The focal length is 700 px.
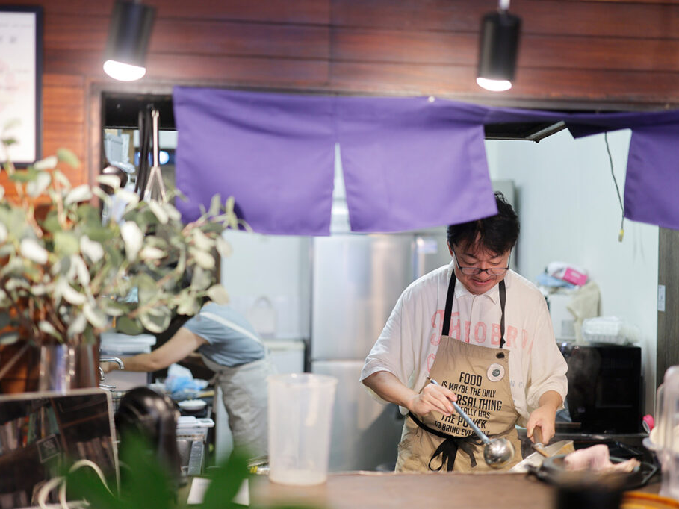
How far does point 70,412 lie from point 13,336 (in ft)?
0.95

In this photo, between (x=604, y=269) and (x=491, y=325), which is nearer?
(x=491, y=325)

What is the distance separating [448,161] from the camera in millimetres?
2584

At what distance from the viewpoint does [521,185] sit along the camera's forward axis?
6.46m

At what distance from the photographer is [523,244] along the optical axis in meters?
6.55

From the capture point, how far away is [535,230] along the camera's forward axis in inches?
244

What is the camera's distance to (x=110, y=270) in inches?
80.8

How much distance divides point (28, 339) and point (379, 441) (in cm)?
384

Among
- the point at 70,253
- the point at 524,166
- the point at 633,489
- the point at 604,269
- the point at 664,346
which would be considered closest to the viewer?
the point at 70,253

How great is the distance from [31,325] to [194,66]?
3.53 feet

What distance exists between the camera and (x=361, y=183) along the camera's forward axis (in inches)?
100

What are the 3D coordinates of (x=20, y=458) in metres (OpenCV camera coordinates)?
(-0.94, 0.60, 2.04)

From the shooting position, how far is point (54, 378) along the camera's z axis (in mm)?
2144

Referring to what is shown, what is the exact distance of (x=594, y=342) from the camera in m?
4.48

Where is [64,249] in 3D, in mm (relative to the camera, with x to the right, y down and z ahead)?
(-770, -14, 1946)

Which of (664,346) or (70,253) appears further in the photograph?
(664,346)

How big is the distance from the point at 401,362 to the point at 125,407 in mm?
1418

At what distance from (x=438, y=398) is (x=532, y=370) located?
1.90ft

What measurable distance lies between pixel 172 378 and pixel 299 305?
1.94 m

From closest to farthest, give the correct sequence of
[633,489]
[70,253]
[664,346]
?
[70,253] < [633,489] < [664,346]

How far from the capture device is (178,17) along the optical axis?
2.53 meters

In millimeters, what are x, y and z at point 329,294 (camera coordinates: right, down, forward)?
(-87, 330, 5773)
